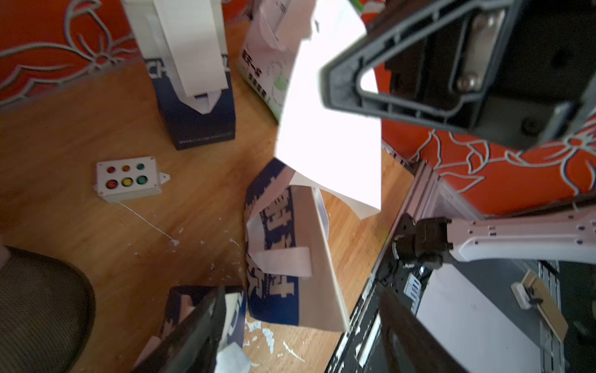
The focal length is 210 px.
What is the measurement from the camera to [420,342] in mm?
66

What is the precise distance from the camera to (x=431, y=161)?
2.221 ft

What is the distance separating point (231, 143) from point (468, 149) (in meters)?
0.644

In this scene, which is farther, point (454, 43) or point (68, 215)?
point (68, 215)

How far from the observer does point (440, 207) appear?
0.626m

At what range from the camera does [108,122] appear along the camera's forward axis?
413 millimetres

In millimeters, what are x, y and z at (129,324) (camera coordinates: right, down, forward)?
(-261, 203, 315)

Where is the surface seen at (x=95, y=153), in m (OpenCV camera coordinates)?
(-0.382, -0.047, 0.385)

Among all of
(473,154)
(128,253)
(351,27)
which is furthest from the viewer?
(473,154)

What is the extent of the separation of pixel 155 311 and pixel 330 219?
356 millimetres

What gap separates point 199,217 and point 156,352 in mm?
375

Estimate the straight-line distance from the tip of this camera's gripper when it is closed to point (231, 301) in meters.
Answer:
0.128

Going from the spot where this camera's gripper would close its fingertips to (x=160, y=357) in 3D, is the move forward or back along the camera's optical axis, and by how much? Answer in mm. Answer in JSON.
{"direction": "back", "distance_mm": 36}

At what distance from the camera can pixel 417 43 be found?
0.103m

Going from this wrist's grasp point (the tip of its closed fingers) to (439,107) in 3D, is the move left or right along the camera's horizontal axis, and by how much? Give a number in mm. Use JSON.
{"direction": "right", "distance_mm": 67}

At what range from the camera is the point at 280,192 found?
0.825 ft

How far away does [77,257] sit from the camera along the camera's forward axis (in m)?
0.324

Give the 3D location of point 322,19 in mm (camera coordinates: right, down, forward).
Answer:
(8, -58, 81)

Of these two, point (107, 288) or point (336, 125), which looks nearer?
point (336, 125)

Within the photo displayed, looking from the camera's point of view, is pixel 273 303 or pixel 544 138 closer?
pixel 544 138

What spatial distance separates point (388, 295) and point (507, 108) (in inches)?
3.64

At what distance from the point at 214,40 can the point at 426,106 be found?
0.344 metres

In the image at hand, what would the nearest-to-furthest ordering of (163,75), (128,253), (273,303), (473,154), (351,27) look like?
(351,27)
(273,303)
(163,75)
(128,253)
(473,154)

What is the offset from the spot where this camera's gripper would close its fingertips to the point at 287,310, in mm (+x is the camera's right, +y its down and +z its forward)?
(-16, 87, 142)

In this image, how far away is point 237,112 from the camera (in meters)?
0.520

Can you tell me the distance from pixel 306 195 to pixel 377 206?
0.390 feet

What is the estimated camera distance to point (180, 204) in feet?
1.314
